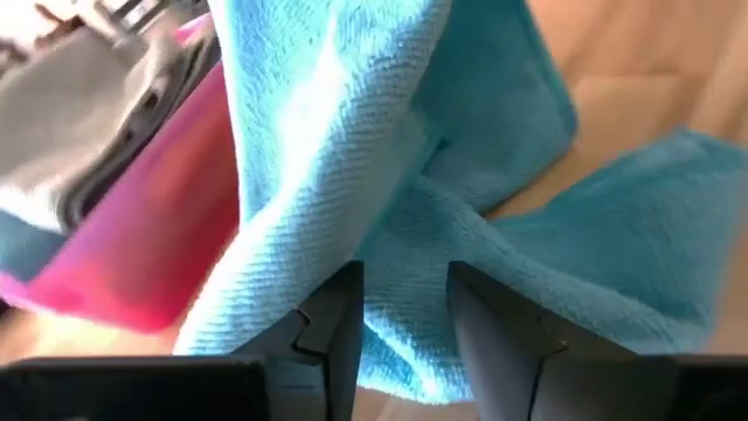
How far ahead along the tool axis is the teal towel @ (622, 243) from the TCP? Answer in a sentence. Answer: The teal towel @ (622, 243) lies ahead of the gripper tips, along the gripper axis, by 7 millimeters.
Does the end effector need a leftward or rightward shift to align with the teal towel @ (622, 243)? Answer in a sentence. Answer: In this image, the teal towel @ (622, 243) sits on the gripper's right.
